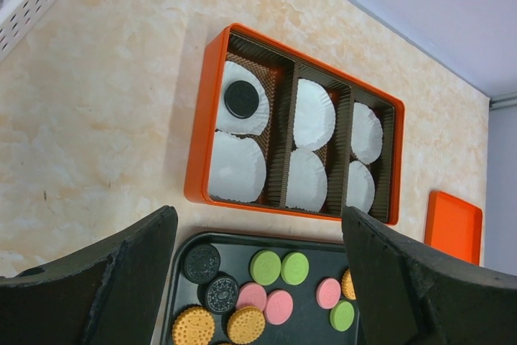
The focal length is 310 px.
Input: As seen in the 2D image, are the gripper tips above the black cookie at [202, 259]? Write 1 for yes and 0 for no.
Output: 1
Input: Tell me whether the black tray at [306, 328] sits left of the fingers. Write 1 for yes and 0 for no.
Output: 0
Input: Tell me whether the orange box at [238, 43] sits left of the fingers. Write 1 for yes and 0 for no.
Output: 1
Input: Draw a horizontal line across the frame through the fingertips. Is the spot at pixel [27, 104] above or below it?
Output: Above
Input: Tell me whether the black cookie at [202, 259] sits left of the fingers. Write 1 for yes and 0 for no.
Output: 1
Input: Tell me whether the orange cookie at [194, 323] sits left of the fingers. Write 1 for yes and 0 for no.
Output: 1
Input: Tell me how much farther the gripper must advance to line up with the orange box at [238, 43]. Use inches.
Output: Approximately 10.8 in
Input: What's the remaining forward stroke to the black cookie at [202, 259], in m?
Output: Approximately 0.071 m
